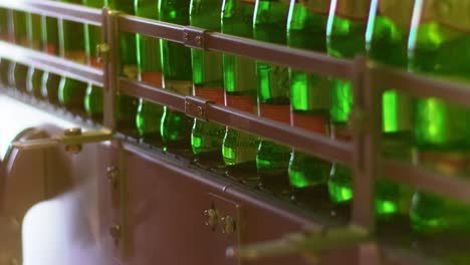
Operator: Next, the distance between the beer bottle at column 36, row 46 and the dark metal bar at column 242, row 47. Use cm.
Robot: 90.8 cm
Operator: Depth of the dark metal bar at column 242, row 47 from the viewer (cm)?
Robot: 187.7 cm
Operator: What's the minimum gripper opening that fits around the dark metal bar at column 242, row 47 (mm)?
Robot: 23 mm
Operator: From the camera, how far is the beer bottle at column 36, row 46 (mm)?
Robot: 2682 mm
